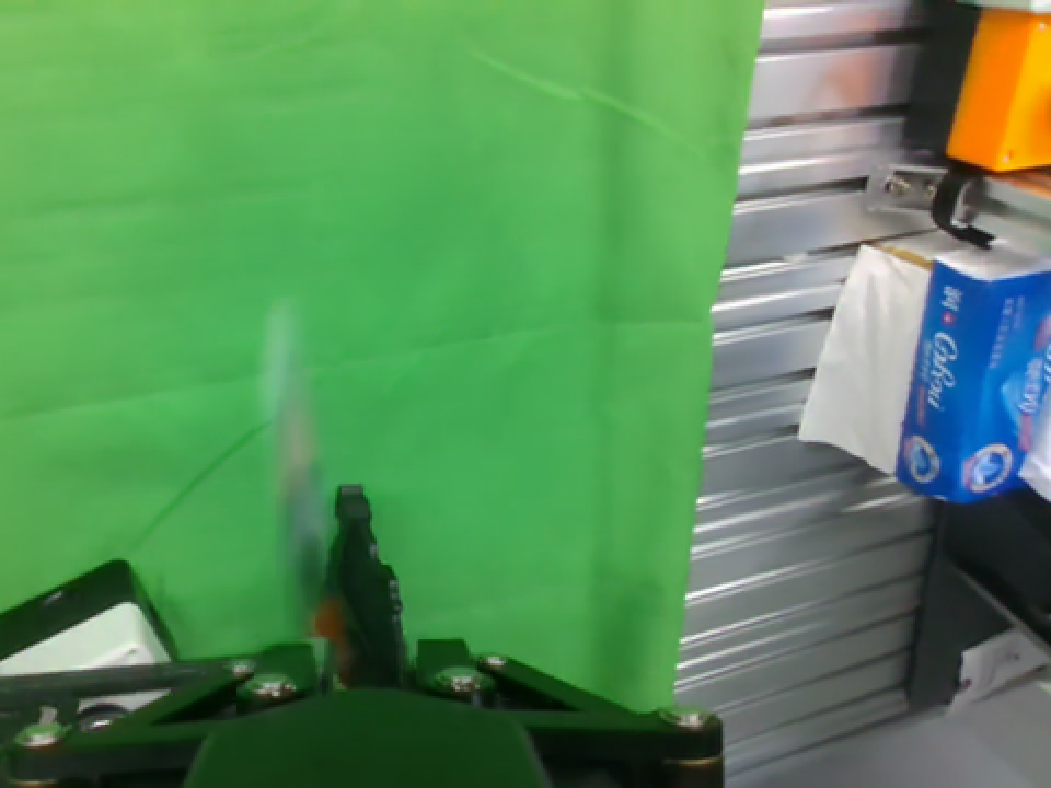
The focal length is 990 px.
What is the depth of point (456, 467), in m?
0.547
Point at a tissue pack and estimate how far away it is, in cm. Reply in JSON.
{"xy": [992, 318], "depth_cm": 51.7}
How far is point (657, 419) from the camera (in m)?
0.562
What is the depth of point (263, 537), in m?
0.523
